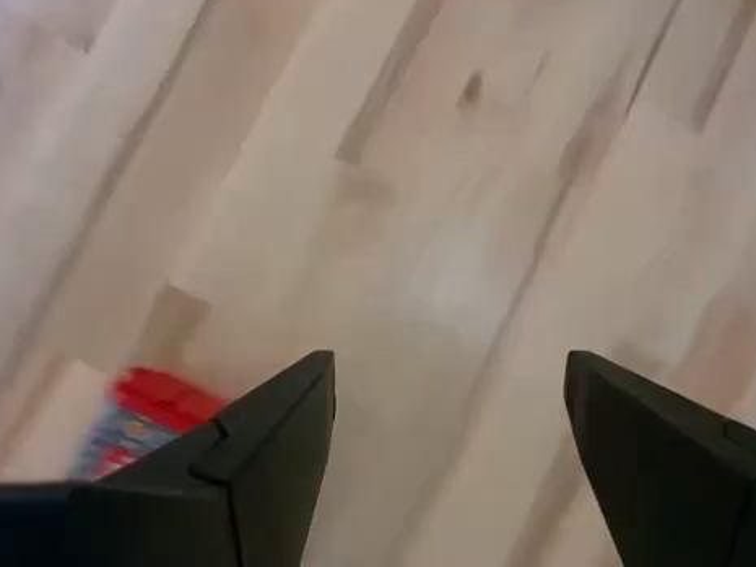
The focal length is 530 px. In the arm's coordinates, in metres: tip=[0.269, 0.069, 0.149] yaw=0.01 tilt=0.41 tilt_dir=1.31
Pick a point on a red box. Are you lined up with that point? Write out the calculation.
Red box: pixel (143, 418)
Going straight down, the gripper lands at: (392, 330)
Offset right in the picture ≈ -0.105 m
Offset up in the picture ≈ -0.032 m
Picture right, in the arm's axes = (cos(yaw), sin(yaw)) = (cos(0.01), sin(0.01)) = (1.000, 0.010)
Picture up, in the arm's axes = (-sin(yaw), cos(yaw)) = (-0.010, 1.000)
Move = offset right × picture right + offset up × picture up = -0.105 × (1.000, 0.010) + (-0.032) × (-0.010, 1.000) = (-0.105, -0.033) m
Target = tip + move = (0.269, 0.069) + (-0.105, -0.033) = (0.164, 0.036) m
Length of the move = √((-0.105)² + (-0.033)²) = 0.110 m
Lined up (within 0.02 m)? 0.110 ≥ 0.02, so no
